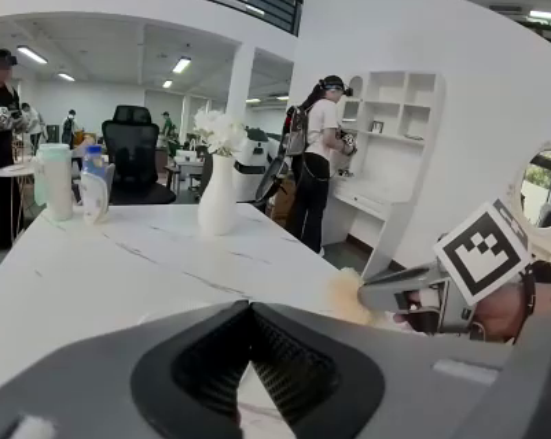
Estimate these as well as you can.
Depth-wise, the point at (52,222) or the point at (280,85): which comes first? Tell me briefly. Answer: The point at (52,222), I think.
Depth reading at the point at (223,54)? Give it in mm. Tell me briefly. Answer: 2976 millimetres.
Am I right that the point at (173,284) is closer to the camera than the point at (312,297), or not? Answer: Yep
